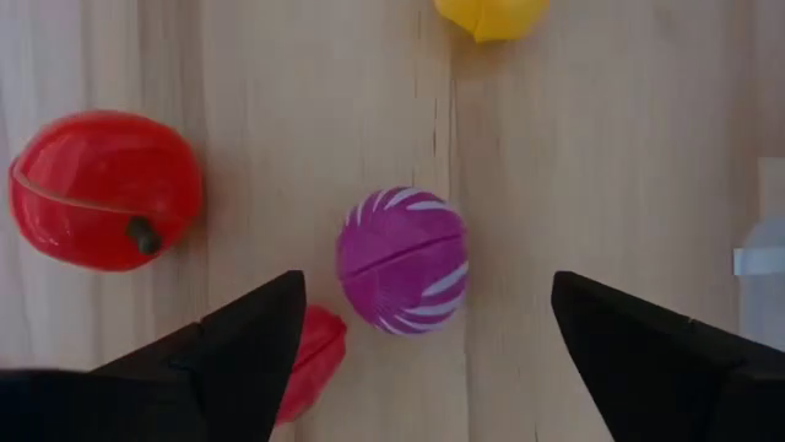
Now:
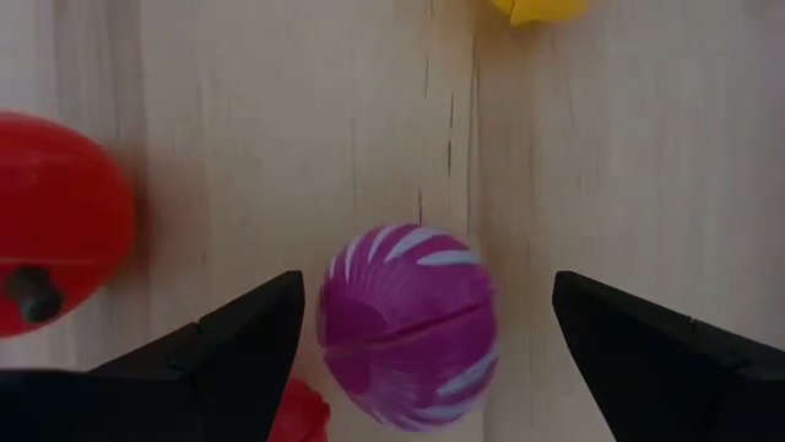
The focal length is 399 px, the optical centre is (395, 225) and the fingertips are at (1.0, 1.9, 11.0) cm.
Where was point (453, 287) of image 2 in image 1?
[431, 224]
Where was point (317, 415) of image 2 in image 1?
[336, 328]
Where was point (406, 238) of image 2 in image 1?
[399, 194]
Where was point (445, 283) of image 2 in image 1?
[425, 221]
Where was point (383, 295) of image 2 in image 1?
[382, 231]
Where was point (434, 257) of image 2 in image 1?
[418, 204]
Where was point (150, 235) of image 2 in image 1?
[209, 206]
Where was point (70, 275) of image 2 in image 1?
[165, 226]
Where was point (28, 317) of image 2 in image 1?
[143, 250]
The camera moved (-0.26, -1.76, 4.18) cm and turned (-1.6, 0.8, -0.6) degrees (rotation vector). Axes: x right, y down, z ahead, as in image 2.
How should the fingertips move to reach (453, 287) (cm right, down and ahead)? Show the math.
Same point in image 1: (431, 224)
Lens distortion: small
Corrected for the turn = (431, 224) rotated by (1.6, -0.8, 0.6) degrees = (425, 213)
Parallax in y = 213 − 287 = -74 px
Pixels from centre = 213 − 225 = -12 px
Depth = (focal length × move down − pixels from centre × move ahead) ÷ parallax = (399 × (-1.76) − (-12) × 4.18) ÷ (-74) = (-702.24 − (-50.16)) ÷ (-74) = -652.08 ÷ (-74) = 8.8 cm
Right of the camera = (x − centre x) × depth ÷ focal length = (453 − 395) × 8.8 ÷ 399 = 1.3 cm
Down from the camera = (y − centre y) × depth ÷ focal length = (287 − 225) × 8.8 ÷ 399 = 1.4 cm
From the fingertips = (right, down, depth) − fingertips = (1.3, 1.4, 8.8) − (1.0, 1.9, 11.0) = (0.3, -0.5, -2.2) cm
Between the fingers? maybe
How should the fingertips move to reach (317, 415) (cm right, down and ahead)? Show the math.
Same point in image 1: (336, 328)
Lens distortion: small
Corrected for the turn = (336, 328) rotated by (1.6, -0.8, 0.6) degrees = (330, 316)
Parallax in y = 316 − 415 = -99 px
Pixels from centre = 316 − 225 = 91 px
Depth = (focal length × move down − pixels from centre × move ahead) ÷ parallax = (399 × (-1.76) − 91 × 4.18) ÷ (-99) = (-702.24 − 380.38) ÷ (-99) = -1082.62 ÷ (-99) = 10.9 cm
Right of the camera = (x − centre x) × depth ÷ focal length = (317 − 395) × 10.9 ÷ 399 = -2.1 cm
Down from the camera = (y − centre y) × depth ÷ focal length = (415 − 225) × 10.9 ÷ 399 = 5.2 cm
From the fingertips = (right, down, depth) − fingertips = (-2.1, 5.2, 10.9) − (1.0, 1.9, 11.0) = (-3.1, 3.3, -0.1) cm
Between the fingers? no
